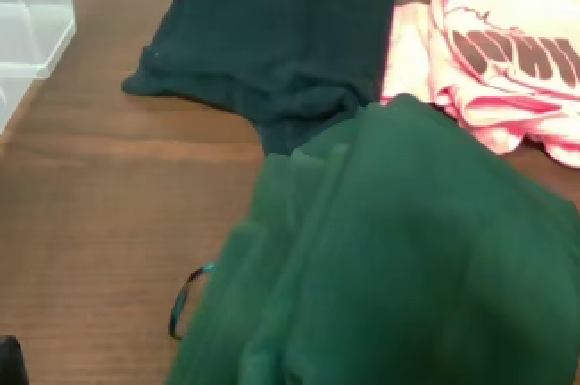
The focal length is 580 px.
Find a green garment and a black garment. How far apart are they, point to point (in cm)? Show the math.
Green garment: at (370, 382), depth ≈ 17.0 cm
Black garment: at (266, 47), depth ≈ 36.4 cm
Gap across the image ≈ 14.9 cm
Depth gap = 36.4 - 17.0 = 19.4 cm
Total distance = √(gap across the image² + depth gap²) = √(14.9² + 19.4²) = 24.5 cm
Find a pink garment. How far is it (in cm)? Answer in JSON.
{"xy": [504, 54], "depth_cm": 32.3}
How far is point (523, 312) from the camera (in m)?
0.206
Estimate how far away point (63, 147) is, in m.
0.323
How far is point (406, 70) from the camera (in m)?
0.373
